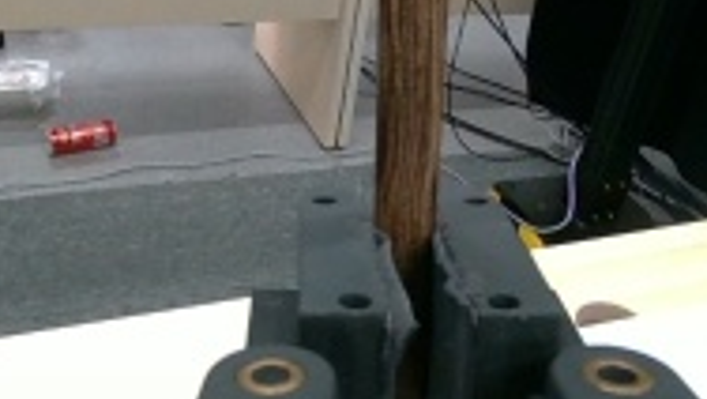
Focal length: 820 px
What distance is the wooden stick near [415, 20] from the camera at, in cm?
9 centimeters
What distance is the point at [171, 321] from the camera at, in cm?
48 centimeters
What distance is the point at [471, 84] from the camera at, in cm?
232 centimeters
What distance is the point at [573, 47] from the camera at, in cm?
167 centimeters
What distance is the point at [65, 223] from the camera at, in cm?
157 centimeters
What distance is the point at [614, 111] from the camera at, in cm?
164 centimeters
